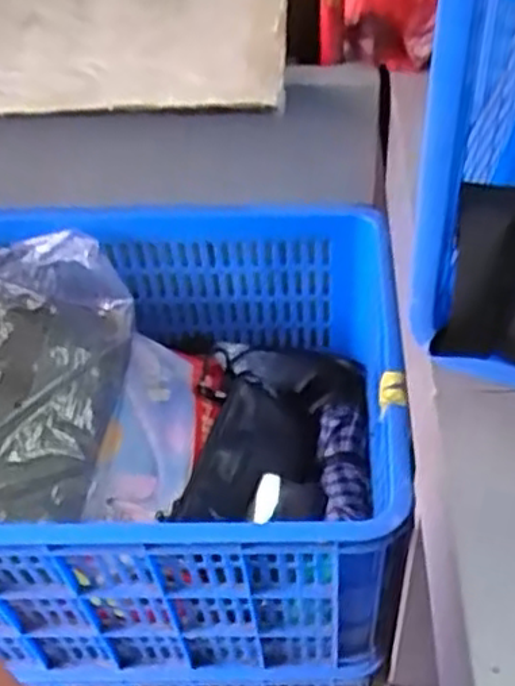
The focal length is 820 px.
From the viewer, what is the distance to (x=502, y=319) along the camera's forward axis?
51.4 centimetres

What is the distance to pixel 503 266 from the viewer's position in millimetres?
511

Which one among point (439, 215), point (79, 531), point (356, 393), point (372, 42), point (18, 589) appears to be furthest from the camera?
point (356, 393)

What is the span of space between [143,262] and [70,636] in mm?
416

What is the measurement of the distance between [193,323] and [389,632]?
434 millimetres

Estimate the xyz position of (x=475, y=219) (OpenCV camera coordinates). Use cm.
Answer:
(13.3, -7.4, 51.0)

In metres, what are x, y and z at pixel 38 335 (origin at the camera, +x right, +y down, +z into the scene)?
(-0.226, -0.004, 0.882)

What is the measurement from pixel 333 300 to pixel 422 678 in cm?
44.3

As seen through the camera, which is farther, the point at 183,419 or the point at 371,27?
the point at 183,419

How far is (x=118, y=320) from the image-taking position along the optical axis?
94.2cm

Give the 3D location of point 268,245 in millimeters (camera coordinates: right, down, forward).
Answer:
(13, -103, 925)

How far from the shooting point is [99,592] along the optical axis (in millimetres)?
736

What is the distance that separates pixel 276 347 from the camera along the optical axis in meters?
1.03

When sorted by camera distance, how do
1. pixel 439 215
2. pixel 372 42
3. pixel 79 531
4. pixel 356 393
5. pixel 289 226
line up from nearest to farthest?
pixel 439 215
pixel 79 531
pixel 372 42
pixel 289 226
pixel 356 393

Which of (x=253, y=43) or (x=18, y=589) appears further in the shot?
(x=253, y=43)

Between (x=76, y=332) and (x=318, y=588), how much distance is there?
0.39 metres

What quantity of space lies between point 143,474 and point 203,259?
24.9 centimetres

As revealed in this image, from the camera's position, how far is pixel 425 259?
0.56m

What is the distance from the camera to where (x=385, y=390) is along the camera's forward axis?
0.73 metres

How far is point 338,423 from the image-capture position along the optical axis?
3.105ft

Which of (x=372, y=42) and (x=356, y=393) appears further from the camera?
(x=356, y=393)

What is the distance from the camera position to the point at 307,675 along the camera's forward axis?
0.85 meters

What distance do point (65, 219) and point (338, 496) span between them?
1.360 ft
